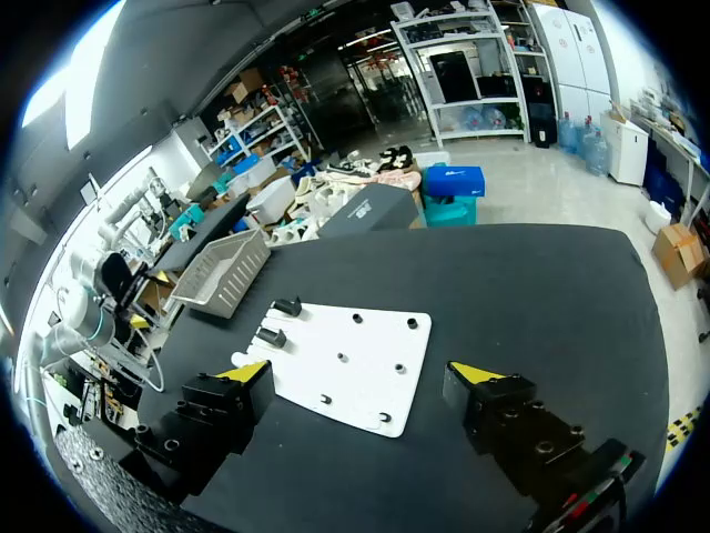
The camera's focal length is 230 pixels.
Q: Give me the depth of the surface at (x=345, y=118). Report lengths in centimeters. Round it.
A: I'd say 361 cm.
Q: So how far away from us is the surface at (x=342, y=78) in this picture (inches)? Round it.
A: Approximately 116 in.
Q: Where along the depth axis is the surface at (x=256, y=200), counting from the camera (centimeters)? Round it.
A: Looks like 170 cm.
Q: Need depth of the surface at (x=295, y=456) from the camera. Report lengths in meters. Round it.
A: Its depth is about 0.23 m.
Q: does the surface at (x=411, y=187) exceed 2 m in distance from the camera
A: no
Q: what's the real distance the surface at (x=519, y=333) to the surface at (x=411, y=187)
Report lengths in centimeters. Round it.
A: That's roughly 87 cm.
